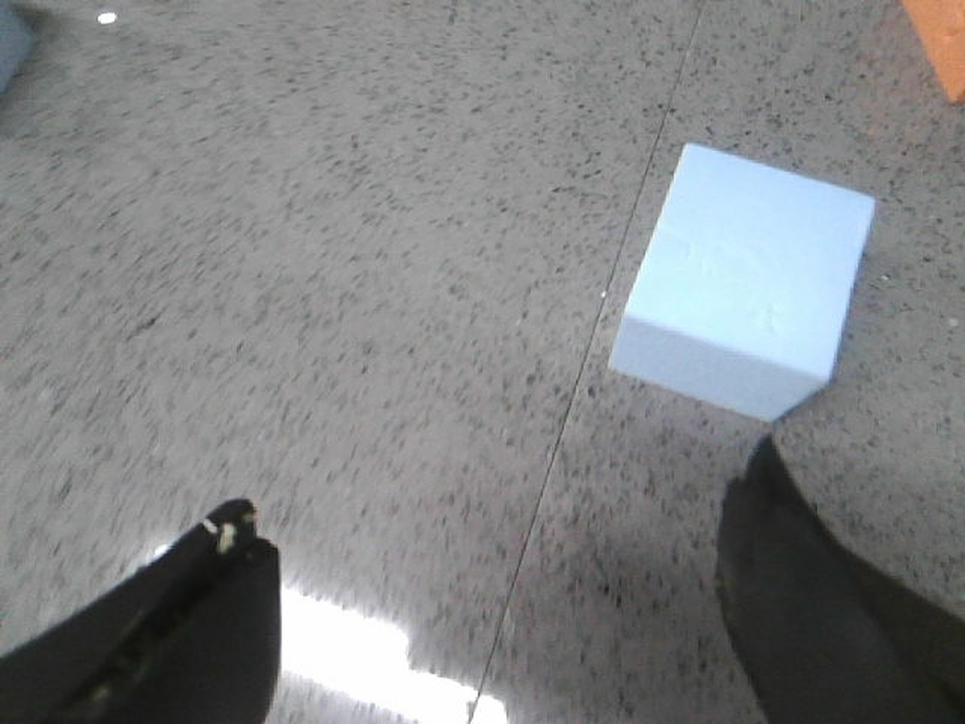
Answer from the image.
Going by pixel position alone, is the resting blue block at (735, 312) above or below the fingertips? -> Above
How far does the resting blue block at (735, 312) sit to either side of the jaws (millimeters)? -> Right by 71 mm
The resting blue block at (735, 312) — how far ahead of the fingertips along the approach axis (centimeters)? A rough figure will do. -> ~11 cm
